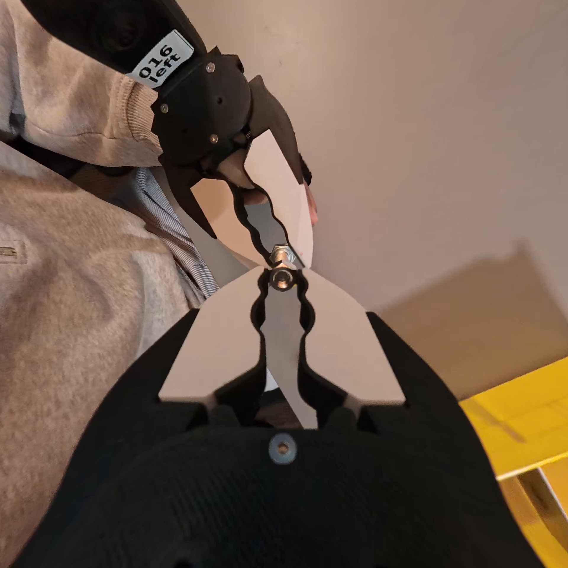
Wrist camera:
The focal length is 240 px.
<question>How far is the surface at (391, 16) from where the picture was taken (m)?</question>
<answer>0.249 meters</answer>
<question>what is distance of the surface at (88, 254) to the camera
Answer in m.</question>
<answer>0.281 meters</answer>
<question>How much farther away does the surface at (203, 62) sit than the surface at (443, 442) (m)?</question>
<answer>0.094 meters</answer>
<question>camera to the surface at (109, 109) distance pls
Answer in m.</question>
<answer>0.226 meters</answer>
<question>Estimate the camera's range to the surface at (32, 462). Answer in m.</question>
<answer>0.155 meters</answer>
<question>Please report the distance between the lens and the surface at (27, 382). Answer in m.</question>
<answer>0.173 meters</answer>
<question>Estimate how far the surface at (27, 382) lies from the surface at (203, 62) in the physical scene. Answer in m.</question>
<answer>0.252 meters</answer>
